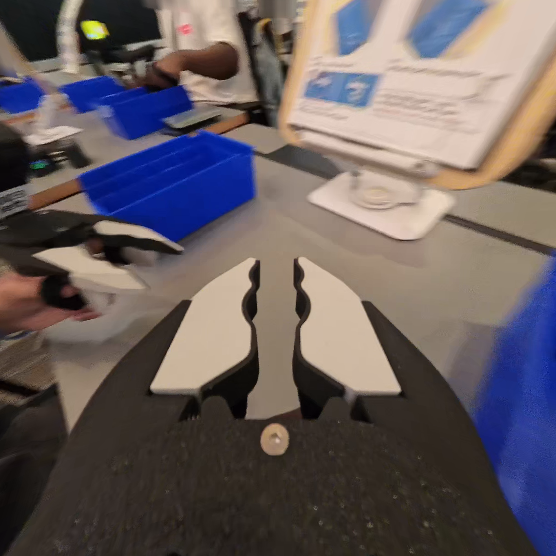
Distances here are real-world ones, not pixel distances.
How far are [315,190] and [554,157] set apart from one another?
1966 mm

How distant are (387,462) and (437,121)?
0.343 metres

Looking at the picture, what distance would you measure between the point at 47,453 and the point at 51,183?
0.681 m

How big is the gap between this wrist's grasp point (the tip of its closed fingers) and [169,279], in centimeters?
29.8

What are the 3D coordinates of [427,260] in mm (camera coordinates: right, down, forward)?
(222, -26, 346)

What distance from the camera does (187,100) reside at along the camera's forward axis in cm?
86.8

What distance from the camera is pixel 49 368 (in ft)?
3.570

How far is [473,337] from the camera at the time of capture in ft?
0.867

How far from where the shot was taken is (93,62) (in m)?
2.696

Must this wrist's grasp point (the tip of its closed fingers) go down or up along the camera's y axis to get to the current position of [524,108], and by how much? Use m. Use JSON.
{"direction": "up", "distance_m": 0.151}

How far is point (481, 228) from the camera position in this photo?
376mm

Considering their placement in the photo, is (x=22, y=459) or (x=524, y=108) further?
(x=22, y=459)

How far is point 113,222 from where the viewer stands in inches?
10.40

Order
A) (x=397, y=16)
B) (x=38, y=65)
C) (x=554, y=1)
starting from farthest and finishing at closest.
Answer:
(x=38, y=65) → (x=397, y=16) → (x=554, y=1)

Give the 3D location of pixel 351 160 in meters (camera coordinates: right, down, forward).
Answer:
(0.108, -0.172, 0.342)

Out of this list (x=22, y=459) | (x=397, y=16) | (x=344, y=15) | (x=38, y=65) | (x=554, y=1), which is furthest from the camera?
(x=38, y=65)

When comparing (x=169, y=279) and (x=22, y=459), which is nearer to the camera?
(x=22, y=459)

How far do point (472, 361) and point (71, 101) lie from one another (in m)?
1.856

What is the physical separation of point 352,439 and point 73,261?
252 millimetres

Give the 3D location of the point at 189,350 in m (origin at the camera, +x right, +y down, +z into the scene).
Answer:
(-0.028, 0.023, 0.073)

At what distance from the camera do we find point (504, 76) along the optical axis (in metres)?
0.226

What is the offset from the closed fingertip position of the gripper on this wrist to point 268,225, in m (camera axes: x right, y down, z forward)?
(-0.017, -0.091, 0.304)

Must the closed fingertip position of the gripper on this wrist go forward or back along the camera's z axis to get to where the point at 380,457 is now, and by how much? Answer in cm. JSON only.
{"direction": "back", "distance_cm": 9.7}

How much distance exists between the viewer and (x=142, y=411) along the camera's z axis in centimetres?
5.8

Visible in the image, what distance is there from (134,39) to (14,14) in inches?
41.48

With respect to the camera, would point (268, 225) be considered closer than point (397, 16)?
No

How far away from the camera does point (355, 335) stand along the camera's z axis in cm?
7.9
